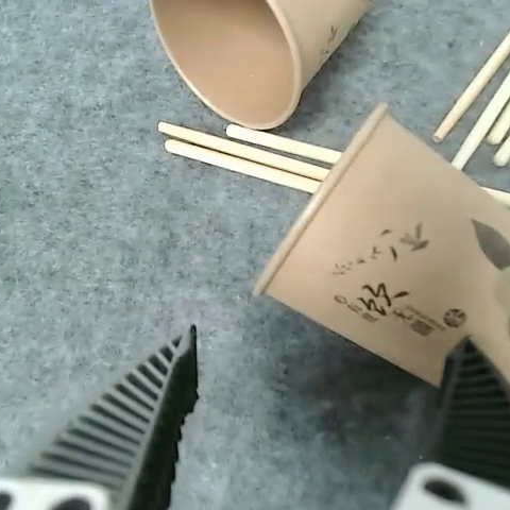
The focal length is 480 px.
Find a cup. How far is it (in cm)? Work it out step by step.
Position in the image: (420, 288)
Edge pixels: (397, 365), (504, 206)
Span in pixels = sqrt((504 - 397)^2 + (365 - 206)^2) = 192 px
Real span ≈ 4.9 cm
Distance from the camera = focal length * real span / span in pixels = 480 * 4.9 / 192 = 12.2 cm
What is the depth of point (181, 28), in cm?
18.8
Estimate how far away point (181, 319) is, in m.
0.179
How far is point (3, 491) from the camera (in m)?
0.072
